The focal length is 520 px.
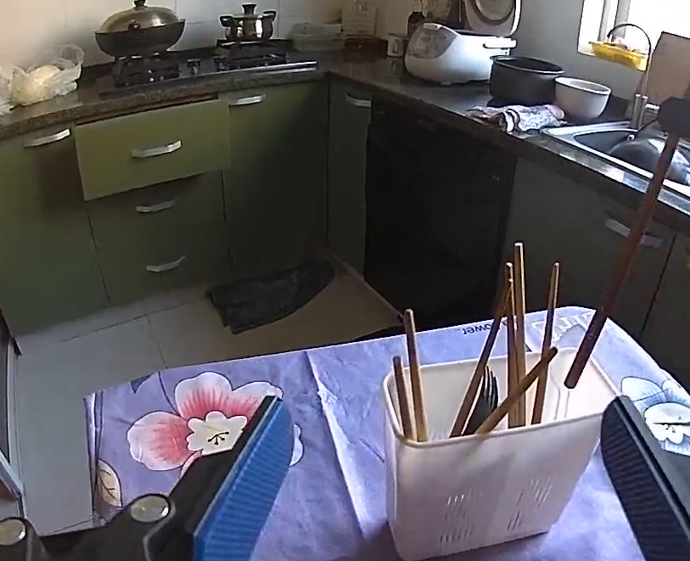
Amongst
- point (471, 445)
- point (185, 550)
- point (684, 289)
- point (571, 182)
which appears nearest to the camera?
point (185, 550)

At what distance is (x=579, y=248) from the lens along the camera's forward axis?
0.960 m

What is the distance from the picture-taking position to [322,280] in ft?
6.531

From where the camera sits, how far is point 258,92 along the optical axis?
1.593m

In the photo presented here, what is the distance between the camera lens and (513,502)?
323mm

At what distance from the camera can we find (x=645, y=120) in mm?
1150

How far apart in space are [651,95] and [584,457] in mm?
1242

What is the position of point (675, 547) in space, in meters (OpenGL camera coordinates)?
(0.053, -0.046, -0.066)

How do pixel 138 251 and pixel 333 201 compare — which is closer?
pixel 138 251

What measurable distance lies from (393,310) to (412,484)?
1549 mm

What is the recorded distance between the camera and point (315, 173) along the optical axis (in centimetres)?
185.4

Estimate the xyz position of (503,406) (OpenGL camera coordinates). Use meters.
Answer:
(0.085, -0.069, -0.270)

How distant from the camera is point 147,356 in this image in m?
1.650

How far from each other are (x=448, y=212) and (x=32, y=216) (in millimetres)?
1249

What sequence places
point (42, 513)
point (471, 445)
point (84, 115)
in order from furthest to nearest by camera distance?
point (84, 115), point (42, 513), point (471, 445)

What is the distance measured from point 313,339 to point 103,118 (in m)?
0.969

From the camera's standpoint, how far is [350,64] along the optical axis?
1.759 m

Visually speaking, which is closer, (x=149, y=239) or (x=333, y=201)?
(x=149, y=239)

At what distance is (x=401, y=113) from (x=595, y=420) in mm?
1217

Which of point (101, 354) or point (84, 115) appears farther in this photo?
point (101, 354)

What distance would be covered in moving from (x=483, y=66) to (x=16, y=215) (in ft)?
4.864

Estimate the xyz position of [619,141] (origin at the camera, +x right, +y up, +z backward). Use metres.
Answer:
(0.674, 0.353, -1.139)

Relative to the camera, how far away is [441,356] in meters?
0.562
